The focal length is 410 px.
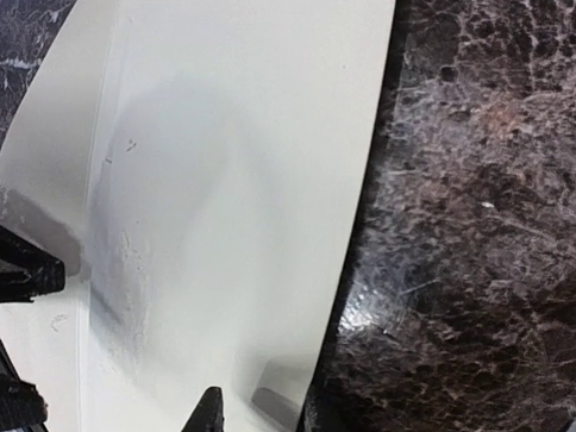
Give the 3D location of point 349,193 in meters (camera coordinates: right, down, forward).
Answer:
(0.014, -0.005, 0.090)

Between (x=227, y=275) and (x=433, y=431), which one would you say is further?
(x=227, y=275)

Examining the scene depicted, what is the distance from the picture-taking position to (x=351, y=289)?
3.62 inches

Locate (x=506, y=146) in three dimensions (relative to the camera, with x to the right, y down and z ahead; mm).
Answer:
(43, -13, 72)

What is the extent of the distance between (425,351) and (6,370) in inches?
11.04

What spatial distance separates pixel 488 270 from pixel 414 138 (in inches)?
1.23

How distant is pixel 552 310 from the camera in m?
0.069

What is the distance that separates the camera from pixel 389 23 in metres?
0.082

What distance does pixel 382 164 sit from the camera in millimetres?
86

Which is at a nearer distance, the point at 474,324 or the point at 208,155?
the point at 474,324

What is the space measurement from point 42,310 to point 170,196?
0.344ft

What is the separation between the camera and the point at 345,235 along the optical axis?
0.299 ft

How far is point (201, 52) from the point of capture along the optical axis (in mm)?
110

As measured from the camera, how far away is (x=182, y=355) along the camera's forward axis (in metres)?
0.121

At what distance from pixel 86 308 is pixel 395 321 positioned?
125 mm

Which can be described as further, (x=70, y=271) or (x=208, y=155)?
(x=70, y=271)

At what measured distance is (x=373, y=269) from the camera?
0.089 meters

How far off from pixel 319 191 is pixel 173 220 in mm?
49

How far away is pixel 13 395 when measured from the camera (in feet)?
0.289

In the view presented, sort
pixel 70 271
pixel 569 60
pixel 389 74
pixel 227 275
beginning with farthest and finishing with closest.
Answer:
pixel 70 271 → pixel 227 275 → pixel 389 74 → pixel 569 60

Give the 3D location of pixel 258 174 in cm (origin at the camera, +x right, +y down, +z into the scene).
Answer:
(-0.7, -1.0, 10.2)

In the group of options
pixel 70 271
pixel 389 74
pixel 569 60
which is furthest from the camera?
pixel 70 271
